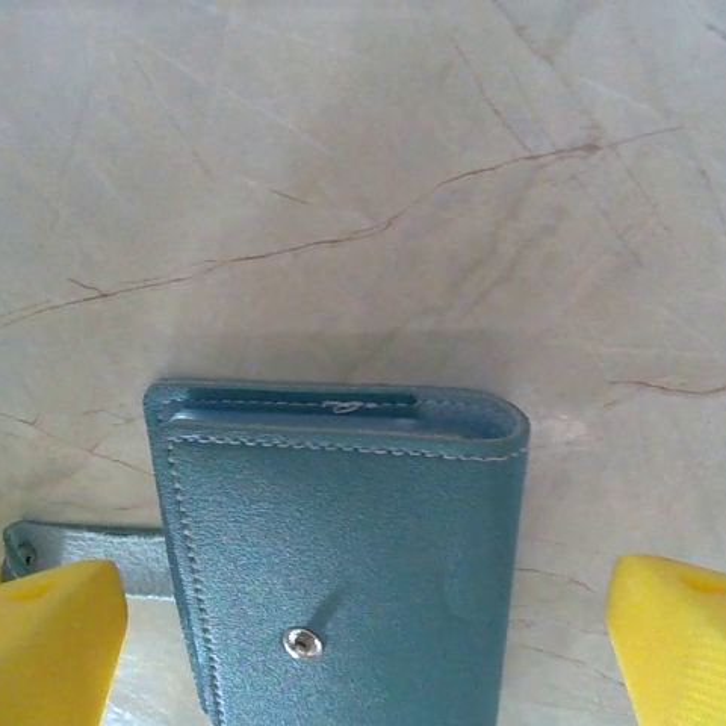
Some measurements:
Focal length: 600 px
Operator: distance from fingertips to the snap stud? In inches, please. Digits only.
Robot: 1.8
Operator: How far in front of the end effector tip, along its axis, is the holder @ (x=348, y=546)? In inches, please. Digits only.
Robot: 0.8
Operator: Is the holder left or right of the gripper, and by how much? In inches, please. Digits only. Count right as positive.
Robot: -0.1
